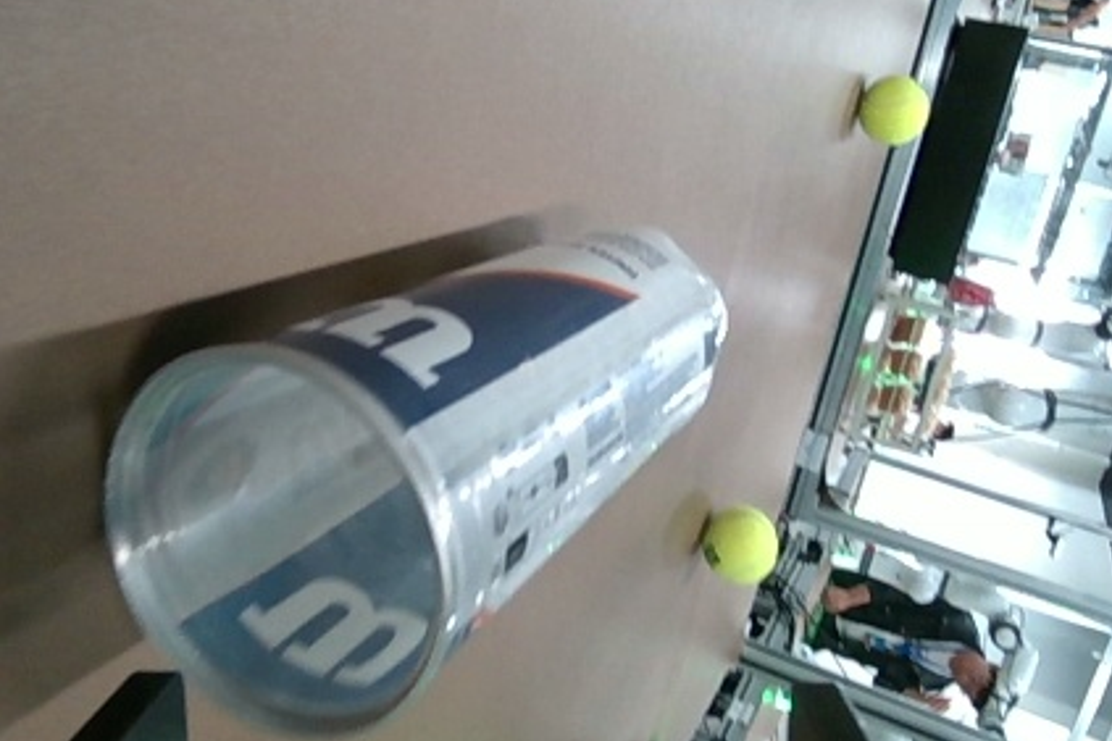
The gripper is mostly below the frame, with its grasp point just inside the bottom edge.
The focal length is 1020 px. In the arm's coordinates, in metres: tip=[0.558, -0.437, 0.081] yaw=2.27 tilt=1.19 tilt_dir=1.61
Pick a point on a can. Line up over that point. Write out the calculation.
Can: at (343, 487)
Spot straight below the gripper: (86, 554)
Error right in the image ~ 0.040 m
Error up in the image ~ -0.006 m (as if seen from straight overhead; perspective puts the point's pixel above the landing spot)
Image right, in the arm's axes = (cos(yaw), sin(yaw)) = (cos(2.27), sin(2.27)) = (-0.644, 0.765)
Image up, in the arm's axes = (-sin(yaw), cos(yaw)) = (-0.765, -0.644)
Move = error right * image right + error up * image up = 0.040 * (-0.644, 0.765) + (-0.006) * (-0.765, -0.644) = (-0.021, 0.034) m
Goal = tip + move = (0.558, -0.437) + (-0.021, 0.034) = (0.537, -0.403) m
Length of the move = sqrt((-0.021)**2 + 0.034**2) = 0.040 m
Lined up before the move (within 0.02 m)? 0.040 >= 0.02, so no
